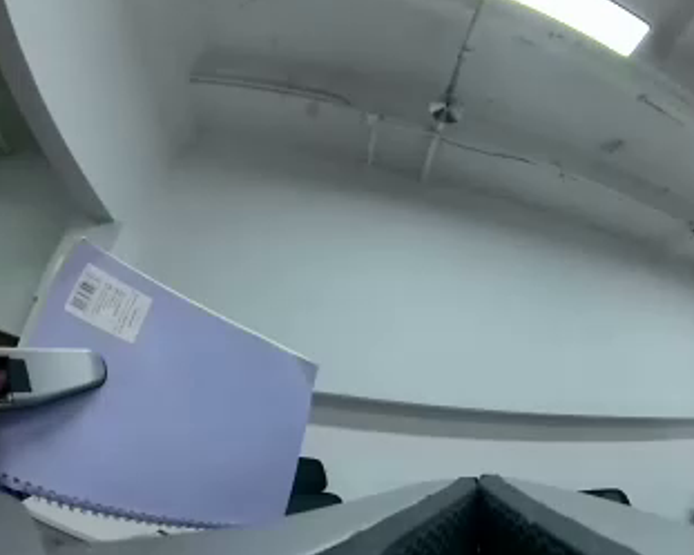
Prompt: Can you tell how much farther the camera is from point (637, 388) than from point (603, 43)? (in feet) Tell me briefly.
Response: 1.9 feet, approximately.

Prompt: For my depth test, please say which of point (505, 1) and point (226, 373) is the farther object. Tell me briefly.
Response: That's point (505, 1).

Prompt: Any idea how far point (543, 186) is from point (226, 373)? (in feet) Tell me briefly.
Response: About 8.5 feet.

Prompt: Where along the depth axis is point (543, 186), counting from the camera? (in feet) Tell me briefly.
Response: About 7.3 feet.

